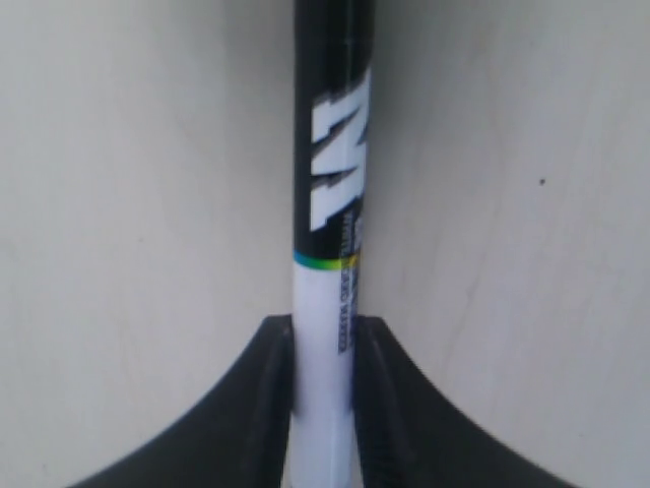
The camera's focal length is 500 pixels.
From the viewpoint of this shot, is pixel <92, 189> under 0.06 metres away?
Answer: No
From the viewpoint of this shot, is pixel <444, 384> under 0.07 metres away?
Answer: No
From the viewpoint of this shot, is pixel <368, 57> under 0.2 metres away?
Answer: Yes
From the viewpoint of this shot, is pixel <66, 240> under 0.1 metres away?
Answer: No
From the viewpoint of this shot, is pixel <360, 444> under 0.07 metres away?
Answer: No
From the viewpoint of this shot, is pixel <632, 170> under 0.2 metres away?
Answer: Yes
